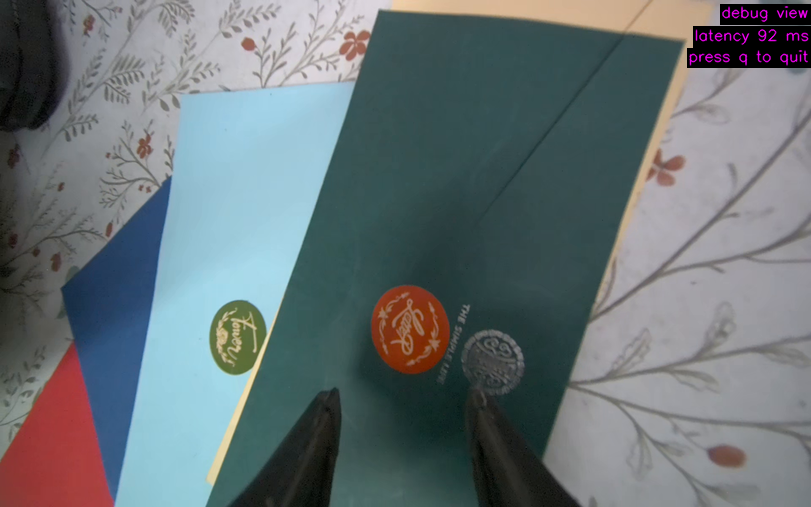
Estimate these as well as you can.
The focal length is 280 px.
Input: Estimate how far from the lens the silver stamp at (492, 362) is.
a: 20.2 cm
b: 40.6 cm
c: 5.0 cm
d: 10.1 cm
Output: d: 10.1 cm
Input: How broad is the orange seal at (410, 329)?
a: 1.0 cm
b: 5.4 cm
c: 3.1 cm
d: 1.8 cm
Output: c: 3.1 cm
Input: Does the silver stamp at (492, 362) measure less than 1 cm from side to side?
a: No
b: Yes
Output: a: No
